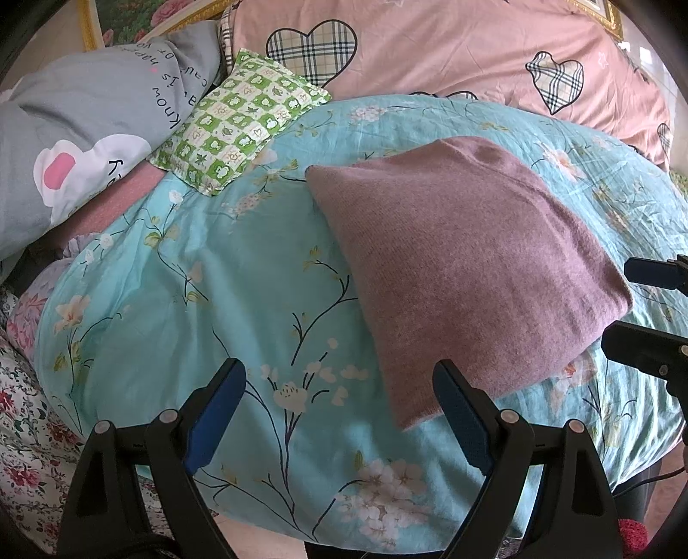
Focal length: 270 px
Operator: I'd like the distance from the camera to point (558, 253).
1) 29.8 cm
2) 62.8 cm
3) 14.1 cm
Robot: 3
Operator: Point (375, 338) closer than point (267, 172)?
1) No
2) Yes
Robot: 2
Operator: What depth does the camera see point (371, 206) at?
1) 30.1 cm
2) 19.5 cm
Robot: 2
